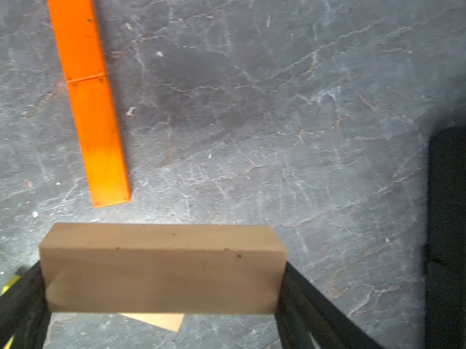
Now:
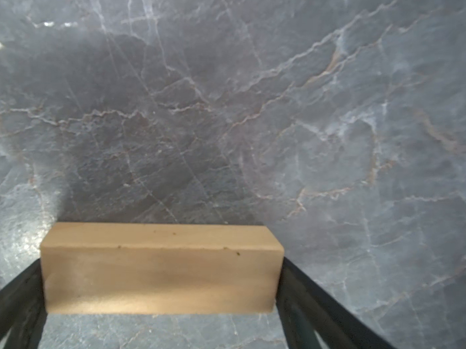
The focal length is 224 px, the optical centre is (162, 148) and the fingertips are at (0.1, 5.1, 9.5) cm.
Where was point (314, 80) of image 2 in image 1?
[303, 74]
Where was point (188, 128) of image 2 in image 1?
[243, 96]
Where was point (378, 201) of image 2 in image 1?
[341, 138]
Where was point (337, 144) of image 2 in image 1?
[317, 106]
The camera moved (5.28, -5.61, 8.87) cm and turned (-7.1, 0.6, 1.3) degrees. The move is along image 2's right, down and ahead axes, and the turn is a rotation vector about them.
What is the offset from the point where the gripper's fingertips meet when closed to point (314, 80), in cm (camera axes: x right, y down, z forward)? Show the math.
In image 1: (303, 74)
Lens distortion: small, but non-square pixels can throw off triangulation
Depth by eye ≈ 8.5 cm
Right of the camera ≈ 5.8 cm
Down from the camera ≈ -2.4 cm
From the fingertips = (right, down, depth) - fingertips = (5.8, -2.4, 8.5) - (0.1, 5.1, 9.5) = (5.7, -7.5, -1.0) cm
Between the fingers? no
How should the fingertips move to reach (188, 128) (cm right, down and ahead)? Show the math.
In image 1: (243, 96)
Lens distortion: small
Corrected for the turn = (243, 96) rotated by (7.1, -0.6, -1.3) degrees = (242, 64)
Disparity in y = 64 - 128 = -64 px
Pixels from centre = 64 - 148 = -84 px
Depth = (focal length · move down - pixels from centre · move ahead) / disparity = (224 · (-5.61) - (-84) · 8.87) / (-64) = (-1256.64 - (-745.08)) / (-64) = -511.56 / (-64) = 8.0 cm
Right of the camera = (x - centre x) · depth / focal length = (188 - 162) · 8.0 / 224 = 0.9 cm
Down from the camera = (y - centre y) · depth / focal length = (128 - 148) · 8.0 / 224 = -0.7 cm
From the fingertips = (right, down, depth) - fingertips = (0.9, -0.7, 8.0) - (0.1, 5.1, 9.5) = (0.8, -5.8, -1.5) cm
Between the fingers? no
